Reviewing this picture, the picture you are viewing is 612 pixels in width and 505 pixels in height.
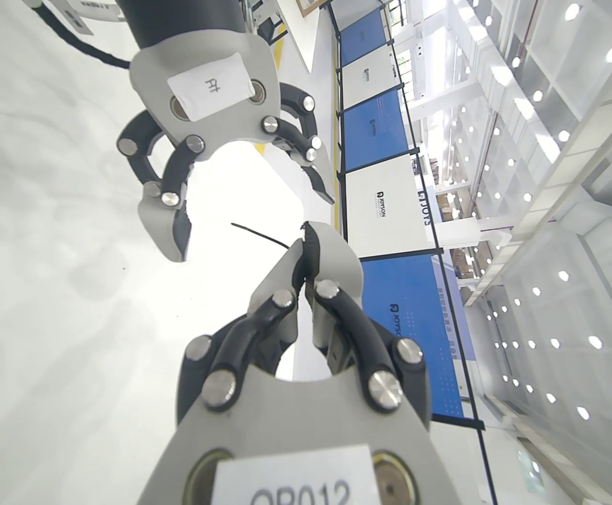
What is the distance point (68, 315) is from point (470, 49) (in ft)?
22.678

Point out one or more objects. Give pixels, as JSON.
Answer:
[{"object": "zip tie", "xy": [262, 237]}]

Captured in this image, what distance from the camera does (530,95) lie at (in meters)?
3.936

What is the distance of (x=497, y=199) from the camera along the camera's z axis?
500.5 cm

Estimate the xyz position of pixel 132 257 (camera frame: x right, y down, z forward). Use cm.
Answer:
(-20.8, 1.9, 25.0)

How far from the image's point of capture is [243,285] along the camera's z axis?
399 millimetres

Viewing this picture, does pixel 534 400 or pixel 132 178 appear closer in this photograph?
pixel 132 178

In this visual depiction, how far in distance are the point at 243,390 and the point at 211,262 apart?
1.037ft

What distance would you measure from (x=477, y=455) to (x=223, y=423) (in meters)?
2.276

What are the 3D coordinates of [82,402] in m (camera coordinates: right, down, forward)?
(-0.213, 0.151, 0.197)

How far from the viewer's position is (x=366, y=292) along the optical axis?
2.384 meters

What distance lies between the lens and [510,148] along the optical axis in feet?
14.385

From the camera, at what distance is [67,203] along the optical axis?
20.7cm

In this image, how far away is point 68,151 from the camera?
212 millimetres

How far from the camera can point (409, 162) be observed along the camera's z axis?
267.5cm

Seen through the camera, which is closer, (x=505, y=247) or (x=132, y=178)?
(x=132, y=178)

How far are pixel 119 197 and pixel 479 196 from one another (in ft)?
22.951

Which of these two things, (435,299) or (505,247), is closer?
(435,299)
